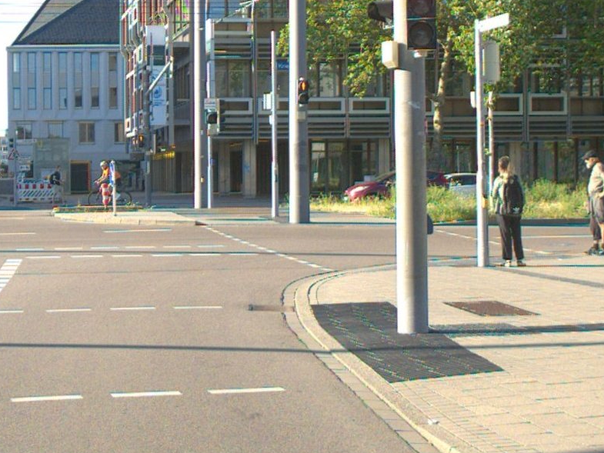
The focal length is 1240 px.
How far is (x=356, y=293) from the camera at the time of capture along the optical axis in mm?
14856

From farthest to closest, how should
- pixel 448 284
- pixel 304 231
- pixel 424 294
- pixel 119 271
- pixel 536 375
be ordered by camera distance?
pixel 304 231, pixel 119 271, pixel 448 284, pixel 424 294, pixel 536 375

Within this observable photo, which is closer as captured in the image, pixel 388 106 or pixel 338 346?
pixel 338 346

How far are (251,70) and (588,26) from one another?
58.8 feet

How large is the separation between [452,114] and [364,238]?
45797 millimetres

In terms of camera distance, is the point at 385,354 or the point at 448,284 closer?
the point at 385,354

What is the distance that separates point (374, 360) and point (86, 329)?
3.01 metres

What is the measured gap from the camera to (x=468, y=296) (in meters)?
14.6

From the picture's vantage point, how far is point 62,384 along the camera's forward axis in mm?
8625

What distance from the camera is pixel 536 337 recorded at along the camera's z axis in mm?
11012

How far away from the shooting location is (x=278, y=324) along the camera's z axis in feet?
39.9

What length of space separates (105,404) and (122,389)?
0.53 metres

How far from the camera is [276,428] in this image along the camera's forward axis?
7434mm

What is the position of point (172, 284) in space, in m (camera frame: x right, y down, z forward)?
(-1.64, 0.70, 15.75)

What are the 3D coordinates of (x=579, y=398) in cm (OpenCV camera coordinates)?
(175, 104, 823)

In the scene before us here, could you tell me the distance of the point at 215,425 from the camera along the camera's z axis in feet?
24.4

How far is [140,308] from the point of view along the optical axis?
1322 cm

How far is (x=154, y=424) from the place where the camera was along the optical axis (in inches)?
294

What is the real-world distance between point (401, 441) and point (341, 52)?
60485mm

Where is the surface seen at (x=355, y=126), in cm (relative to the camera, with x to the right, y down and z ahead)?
(289, -520, 6826)

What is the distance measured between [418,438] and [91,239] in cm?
1756

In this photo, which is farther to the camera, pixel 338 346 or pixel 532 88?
pixel 532 88

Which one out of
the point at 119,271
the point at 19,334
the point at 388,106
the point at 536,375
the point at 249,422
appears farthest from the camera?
the point at 388,106
